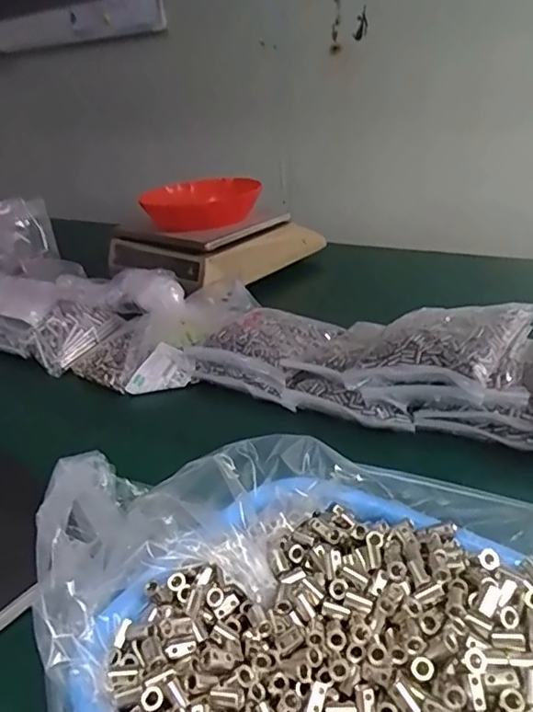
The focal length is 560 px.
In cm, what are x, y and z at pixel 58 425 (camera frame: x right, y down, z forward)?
(-26.2, 8.7, 71.0)

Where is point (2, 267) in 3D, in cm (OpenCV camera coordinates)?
(-47.4, -15.9, 101.3)

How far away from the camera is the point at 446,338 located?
0.544 m

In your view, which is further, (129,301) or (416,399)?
(129,301)

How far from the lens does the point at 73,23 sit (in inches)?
87.10

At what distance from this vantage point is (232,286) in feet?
2.663

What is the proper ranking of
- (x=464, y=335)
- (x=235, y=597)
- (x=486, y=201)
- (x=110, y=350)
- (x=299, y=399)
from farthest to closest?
(x=486, y=201) > (x=110, y=350) > (x=299, y=399) > (x=464, y=335) > (x=235, y=597)

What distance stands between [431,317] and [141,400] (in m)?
0.356

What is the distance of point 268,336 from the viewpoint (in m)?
0.699

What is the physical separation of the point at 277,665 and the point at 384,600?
0.206 ft

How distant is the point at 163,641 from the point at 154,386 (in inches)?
17.27

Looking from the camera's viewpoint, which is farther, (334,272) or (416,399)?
(334,272)

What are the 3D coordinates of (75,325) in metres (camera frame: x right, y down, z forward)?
(-0.275, -0.044, 0.815)

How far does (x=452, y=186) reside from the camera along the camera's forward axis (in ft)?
7.583

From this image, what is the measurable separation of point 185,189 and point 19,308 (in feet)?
1.343

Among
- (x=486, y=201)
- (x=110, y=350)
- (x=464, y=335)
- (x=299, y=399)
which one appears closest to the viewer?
(x=464, y=335)

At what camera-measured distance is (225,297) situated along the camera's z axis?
810 mm

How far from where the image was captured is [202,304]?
2.675 feet

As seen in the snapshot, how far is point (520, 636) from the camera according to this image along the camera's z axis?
0.880ft

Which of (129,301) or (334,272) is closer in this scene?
(129,301)

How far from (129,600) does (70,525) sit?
9.1 centimetres

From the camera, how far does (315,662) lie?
0.280 meters

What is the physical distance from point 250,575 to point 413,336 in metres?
0.325
